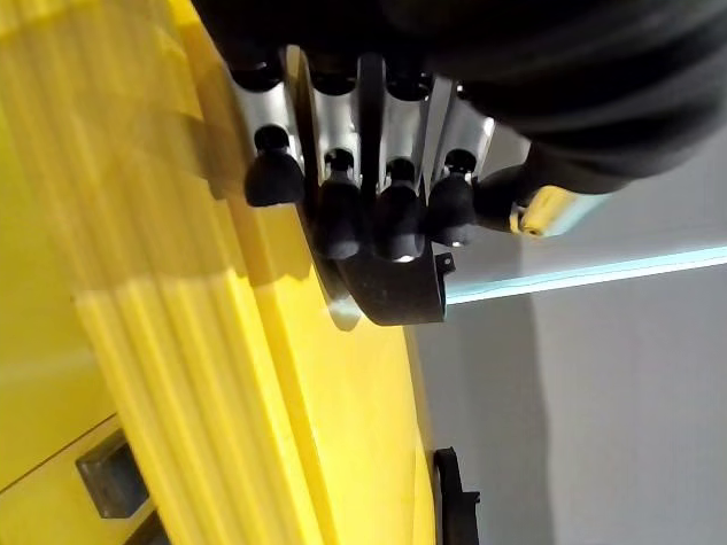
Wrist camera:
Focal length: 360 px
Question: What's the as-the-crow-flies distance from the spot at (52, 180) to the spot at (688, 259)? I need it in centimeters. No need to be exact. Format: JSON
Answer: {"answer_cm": 102}

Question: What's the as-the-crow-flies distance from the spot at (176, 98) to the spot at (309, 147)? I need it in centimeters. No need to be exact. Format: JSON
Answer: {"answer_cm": 3}

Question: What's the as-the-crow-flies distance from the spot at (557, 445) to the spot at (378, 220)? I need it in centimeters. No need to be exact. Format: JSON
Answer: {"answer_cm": 99}

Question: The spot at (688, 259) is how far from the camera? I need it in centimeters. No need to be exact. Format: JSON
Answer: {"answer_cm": 76}

